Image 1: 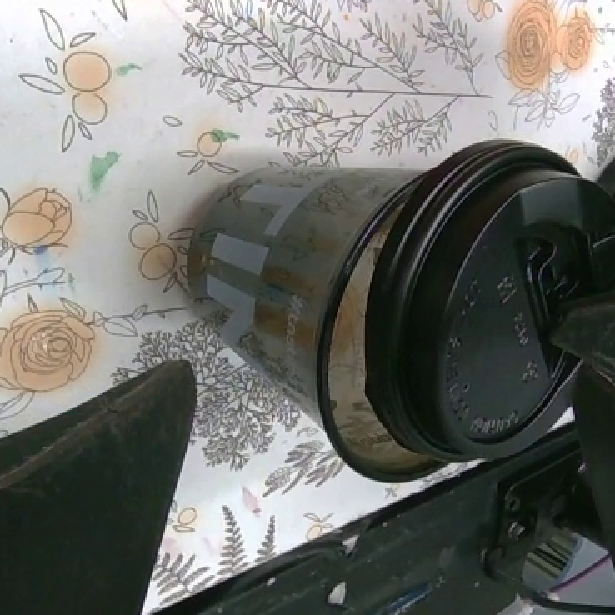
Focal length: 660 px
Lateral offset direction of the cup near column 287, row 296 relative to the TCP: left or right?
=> left
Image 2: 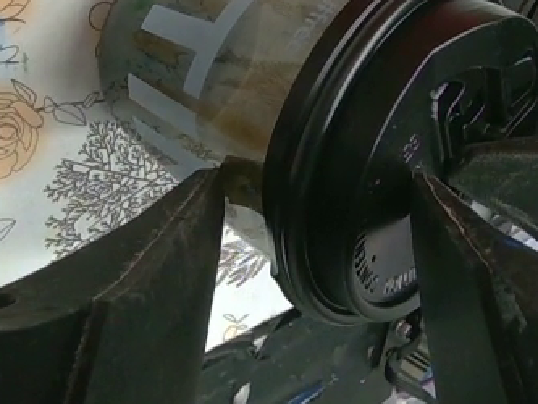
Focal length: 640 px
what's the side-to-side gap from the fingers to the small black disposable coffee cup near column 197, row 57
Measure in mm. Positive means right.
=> -29
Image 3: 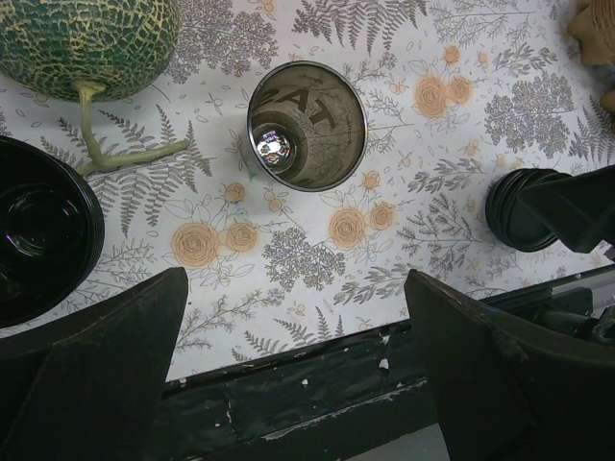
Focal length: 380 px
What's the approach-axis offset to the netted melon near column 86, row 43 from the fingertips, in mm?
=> 122
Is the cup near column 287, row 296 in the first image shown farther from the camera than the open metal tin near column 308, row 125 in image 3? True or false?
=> False
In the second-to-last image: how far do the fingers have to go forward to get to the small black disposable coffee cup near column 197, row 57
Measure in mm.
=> 27
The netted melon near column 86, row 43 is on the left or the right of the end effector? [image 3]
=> left
